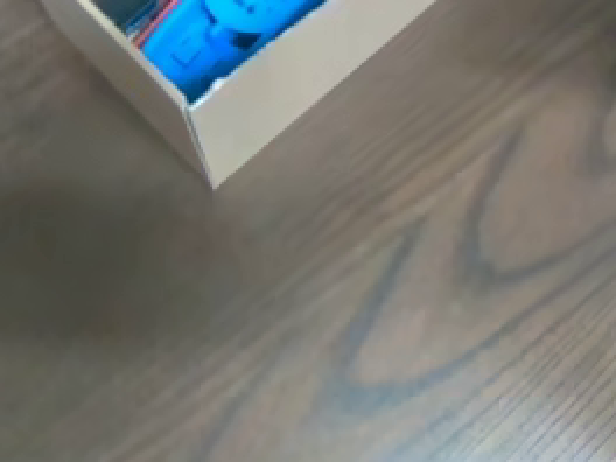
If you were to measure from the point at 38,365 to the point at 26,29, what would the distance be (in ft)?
0.63

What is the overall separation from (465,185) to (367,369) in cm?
11.5

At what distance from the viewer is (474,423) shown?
37.4 cm

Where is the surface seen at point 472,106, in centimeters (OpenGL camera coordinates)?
(9.3, 6.9, -42.8)

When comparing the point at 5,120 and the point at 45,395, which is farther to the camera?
the point at 5,120

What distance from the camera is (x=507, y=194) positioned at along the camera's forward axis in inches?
16.20

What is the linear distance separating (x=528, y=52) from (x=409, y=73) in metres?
0.07

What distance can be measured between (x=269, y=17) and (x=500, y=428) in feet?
0.81

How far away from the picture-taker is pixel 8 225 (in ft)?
1.35

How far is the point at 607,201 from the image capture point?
1.342 ft

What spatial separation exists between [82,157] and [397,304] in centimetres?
18.7

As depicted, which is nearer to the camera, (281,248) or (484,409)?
(484,409)

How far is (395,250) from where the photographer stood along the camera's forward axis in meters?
0.40

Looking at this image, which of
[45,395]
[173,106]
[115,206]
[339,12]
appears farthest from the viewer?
[115,206]

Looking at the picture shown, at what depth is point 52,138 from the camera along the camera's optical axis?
0.43 meters

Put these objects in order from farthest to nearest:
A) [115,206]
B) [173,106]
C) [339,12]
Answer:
1. [115,206]
2. [339,12]
3. [173,106]

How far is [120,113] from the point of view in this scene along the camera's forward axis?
43.0 cm

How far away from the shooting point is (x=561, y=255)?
0.40 metres

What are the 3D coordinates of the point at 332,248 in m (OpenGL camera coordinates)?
(0.014, -0.010, -0.404)

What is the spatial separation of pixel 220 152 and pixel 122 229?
2.85 inches

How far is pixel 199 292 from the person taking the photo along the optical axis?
0.40 meters

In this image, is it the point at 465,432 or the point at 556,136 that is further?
the point at 556,136

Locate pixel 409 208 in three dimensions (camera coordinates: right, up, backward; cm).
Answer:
(5.5, 1.1, -41.0)
